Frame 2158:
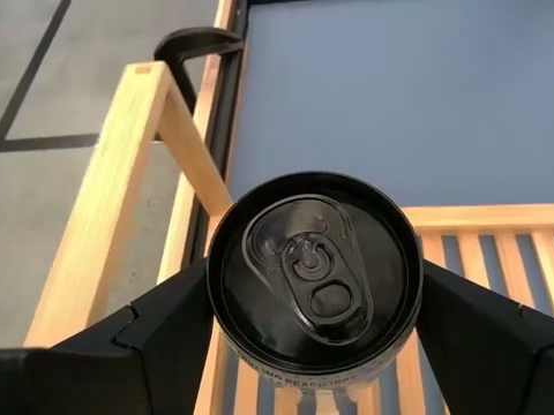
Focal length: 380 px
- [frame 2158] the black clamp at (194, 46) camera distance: 40 cm
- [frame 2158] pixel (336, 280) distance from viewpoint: 9 cm
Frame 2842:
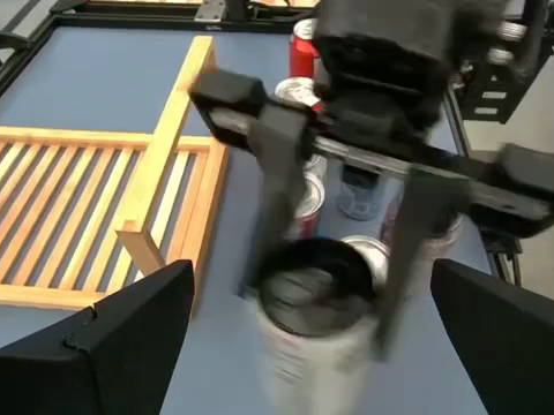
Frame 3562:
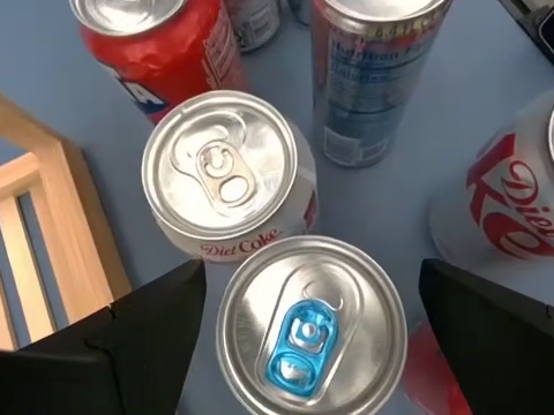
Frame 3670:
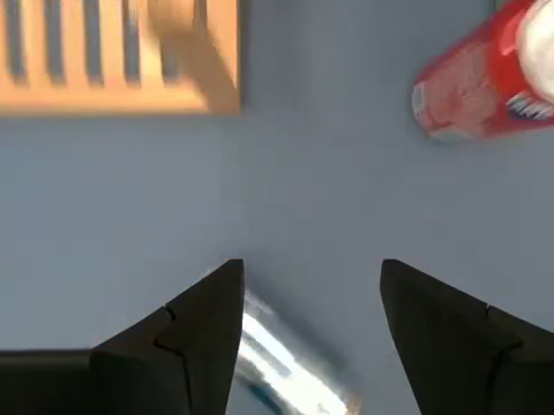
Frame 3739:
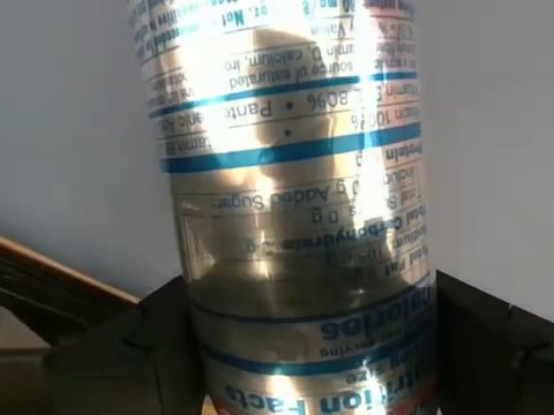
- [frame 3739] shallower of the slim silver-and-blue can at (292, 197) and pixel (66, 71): the slim silver-and-blue can at (292, 197)
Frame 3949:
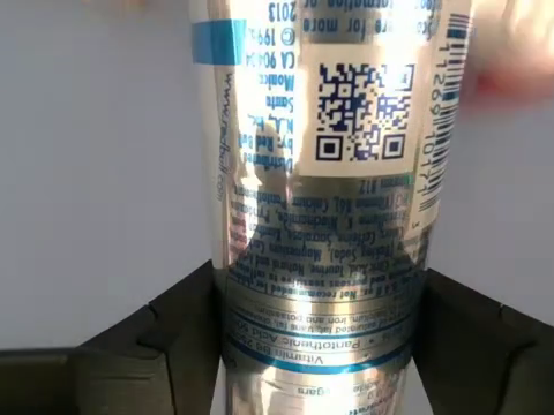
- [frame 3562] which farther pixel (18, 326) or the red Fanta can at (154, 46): pixel (18, 326)
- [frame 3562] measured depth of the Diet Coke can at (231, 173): 13 cm
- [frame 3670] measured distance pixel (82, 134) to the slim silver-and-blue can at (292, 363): 22 cm
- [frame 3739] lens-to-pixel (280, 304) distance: 6 cm
